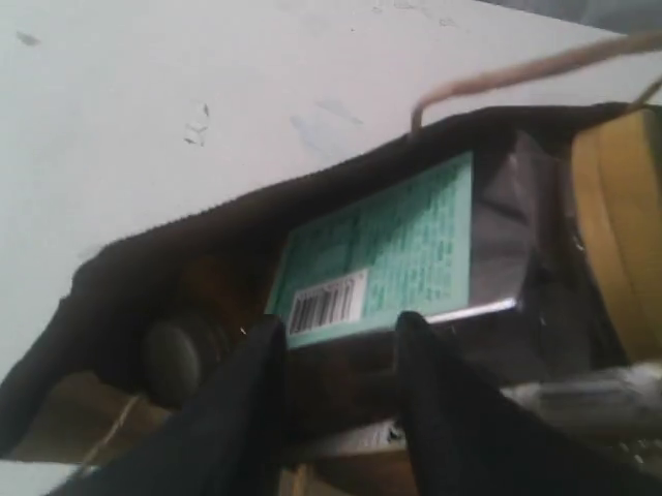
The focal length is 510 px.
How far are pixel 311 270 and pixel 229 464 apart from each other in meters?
0.140

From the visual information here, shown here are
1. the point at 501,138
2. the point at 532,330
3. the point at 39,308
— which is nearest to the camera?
the point at 532,330

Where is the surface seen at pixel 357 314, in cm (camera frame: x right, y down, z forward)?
(1.0, 2.9, 17.7)

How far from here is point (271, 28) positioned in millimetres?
568

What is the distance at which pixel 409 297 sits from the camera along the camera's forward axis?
16.5 centimetres

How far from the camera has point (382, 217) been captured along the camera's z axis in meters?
0.193

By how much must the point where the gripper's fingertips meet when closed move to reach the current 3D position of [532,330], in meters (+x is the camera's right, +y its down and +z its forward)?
(0.055, -0.005, 0.019)

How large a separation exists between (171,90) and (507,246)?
0.475m

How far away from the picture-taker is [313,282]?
200 mm

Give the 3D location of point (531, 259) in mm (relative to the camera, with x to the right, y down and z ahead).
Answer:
(56, 8, 143)

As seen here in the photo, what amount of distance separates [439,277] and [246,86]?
1.412 ft

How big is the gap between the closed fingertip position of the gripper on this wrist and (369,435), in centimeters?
6.2

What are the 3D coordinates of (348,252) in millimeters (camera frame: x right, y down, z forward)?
(7, 9, 195)

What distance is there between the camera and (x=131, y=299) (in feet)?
0.653

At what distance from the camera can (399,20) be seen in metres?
0.561

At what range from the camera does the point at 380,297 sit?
0.174m

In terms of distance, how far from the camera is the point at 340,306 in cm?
18.4

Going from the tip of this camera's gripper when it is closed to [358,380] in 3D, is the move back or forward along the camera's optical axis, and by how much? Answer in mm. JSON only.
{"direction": "forward", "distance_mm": 56}

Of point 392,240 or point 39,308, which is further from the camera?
point 39,308

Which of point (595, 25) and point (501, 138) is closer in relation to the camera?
point (501, 138)

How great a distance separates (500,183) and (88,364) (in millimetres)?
155

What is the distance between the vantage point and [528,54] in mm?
532

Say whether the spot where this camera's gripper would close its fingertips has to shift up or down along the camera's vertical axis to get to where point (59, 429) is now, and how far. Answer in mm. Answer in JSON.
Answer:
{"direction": "down", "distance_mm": 36}

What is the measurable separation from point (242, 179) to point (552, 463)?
0.447 m

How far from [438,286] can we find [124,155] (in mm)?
435

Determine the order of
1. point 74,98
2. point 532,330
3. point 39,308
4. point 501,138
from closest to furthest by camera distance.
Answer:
point 532,330
point 501,138
point 39,308
point 74,98

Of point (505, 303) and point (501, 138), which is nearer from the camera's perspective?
point (505, 303)
